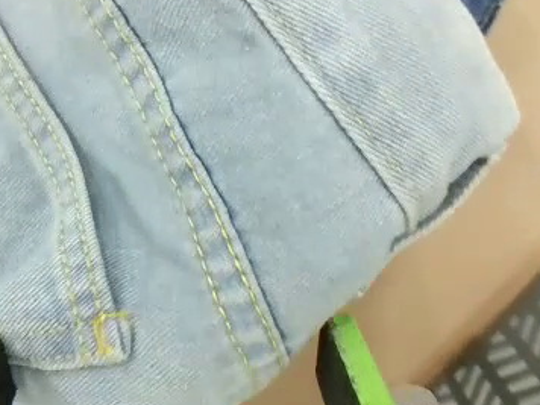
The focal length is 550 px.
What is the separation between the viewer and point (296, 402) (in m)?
0.250

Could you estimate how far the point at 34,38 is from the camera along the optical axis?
0.450ft

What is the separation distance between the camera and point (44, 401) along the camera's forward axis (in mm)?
134

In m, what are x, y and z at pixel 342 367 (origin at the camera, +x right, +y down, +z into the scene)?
(0.017, 0.038, 0.123)

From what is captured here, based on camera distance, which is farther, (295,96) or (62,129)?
(62,129)

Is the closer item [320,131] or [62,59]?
[320,131]

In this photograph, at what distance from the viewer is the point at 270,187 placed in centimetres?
11.7

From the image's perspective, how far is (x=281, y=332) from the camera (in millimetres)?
123

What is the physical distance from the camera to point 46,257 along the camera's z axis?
0.429 ft

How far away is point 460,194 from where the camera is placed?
13.4 centimetres

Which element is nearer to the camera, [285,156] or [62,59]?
[285,156]

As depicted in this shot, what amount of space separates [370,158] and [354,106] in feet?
0.037

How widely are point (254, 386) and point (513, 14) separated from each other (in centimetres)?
17.6

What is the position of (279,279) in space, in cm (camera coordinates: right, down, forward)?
(0.2, 1.7, 12.0)

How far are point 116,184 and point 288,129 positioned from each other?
4.7cm

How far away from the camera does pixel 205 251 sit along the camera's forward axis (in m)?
0.121

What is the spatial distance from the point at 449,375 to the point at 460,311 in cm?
3.1

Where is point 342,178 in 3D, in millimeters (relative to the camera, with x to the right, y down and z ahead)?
(15, -5, 115)

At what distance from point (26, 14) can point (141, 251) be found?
74 millimetres

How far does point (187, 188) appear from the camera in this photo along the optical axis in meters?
0.123

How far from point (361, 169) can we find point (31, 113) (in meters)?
0.087
